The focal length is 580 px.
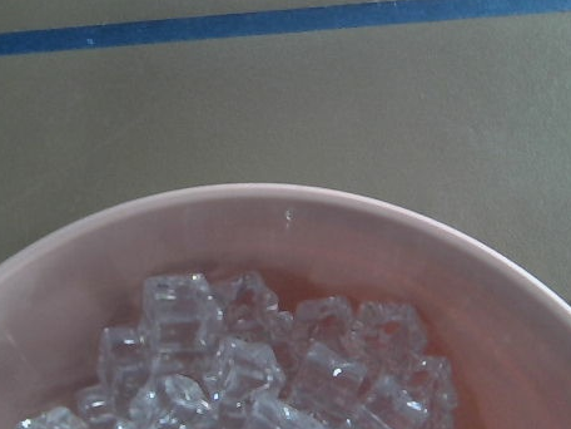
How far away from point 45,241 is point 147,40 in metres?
0.140

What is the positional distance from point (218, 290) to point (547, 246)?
0.441 feet

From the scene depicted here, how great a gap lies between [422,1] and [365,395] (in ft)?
0.540

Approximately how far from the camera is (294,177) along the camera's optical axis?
239 mm

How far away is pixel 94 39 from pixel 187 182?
0.075 meters

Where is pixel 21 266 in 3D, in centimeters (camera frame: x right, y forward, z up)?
(-6.2, 13.3, -1.2)

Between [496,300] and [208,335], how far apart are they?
0.088m

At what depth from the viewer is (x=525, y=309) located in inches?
5.44

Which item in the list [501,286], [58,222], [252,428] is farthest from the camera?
[58,222]

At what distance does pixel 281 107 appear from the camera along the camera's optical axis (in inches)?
9.59

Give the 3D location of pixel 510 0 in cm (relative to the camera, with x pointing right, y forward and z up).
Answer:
(9.3, 25.1, 8.9)

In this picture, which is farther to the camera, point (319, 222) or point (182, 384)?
point (182, 384)

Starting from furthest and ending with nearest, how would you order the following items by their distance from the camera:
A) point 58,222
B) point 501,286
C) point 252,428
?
point 58,222 → point 252,428 → point 501,286

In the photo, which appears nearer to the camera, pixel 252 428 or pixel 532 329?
pixel 532 329

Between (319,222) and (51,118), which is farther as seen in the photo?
(51,118)

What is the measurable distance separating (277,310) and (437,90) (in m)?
0.118

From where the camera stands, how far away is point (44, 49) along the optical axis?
0.247 metres

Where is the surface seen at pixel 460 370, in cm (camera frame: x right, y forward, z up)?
(5.6, 18.7, -5.0)

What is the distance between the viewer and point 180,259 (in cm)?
16.9

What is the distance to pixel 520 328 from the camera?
0.145 m

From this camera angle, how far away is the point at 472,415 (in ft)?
0.621

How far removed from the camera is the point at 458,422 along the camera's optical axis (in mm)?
191

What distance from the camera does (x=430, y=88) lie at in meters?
0.245
